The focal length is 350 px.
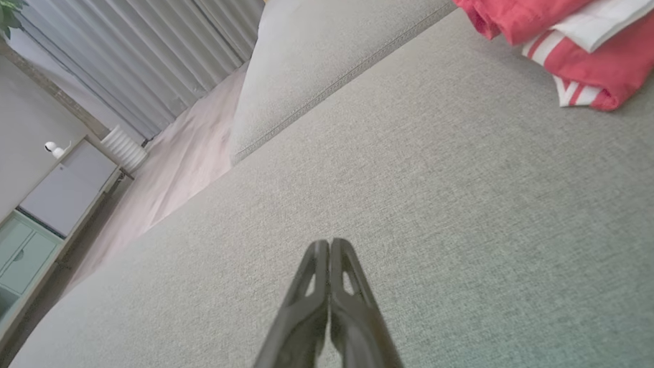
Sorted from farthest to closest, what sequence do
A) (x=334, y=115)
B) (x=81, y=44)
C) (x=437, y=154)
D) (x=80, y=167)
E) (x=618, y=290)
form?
(x=81, y=44)
(x=80, y=167)
(x=334, y=115)
(x=437, y=154)
(x=618, y=290)

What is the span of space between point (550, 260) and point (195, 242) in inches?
11.91

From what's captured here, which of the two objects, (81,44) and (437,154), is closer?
(437,154)

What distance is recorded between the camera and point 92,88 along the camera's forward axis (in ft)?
12.115

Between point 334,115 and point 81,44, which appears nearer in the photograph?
point 334,115

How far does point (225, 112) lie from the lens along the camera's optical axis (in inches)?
102.91

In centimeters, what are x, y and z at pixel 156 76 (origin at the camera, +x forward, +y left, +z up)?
(371.4, 174.8, 109.5)

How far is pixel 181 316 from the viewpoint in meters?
0.269

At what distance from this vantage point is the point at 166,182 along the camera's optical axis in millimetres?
2270

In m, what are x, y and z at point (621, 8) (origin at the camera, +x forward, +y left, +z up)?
(0.179, -0.146, 0.088)

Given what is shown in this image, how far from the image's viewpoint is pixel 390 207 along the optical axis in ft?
0.718

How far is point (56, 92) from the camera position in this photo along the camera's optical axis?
3.054 m

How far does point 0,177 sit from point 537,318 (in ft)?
10.608

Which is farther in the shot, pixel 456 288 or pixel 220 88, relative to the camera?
pixel 220 88

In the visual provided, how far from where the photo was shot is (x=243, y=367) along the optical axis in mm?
200

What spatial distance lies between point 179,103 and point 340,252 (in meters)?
4.194

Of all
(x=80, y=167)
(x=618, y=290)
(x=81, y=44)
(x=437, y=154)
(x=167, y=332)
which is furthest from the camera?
(x=81, y=44)

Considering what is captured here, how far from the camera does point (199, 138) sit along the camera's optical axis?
2.550 metres

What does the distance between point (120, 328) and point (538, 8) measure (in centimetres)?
41.0

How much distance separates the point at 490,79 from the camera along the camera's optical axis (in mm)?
253

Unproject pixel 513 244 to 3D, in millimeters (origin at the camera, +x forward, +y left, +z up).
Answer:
(160, -86, -28)

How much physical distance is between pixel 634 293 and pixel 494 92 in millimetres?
155

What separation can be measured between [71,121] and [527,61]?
12.664 feet
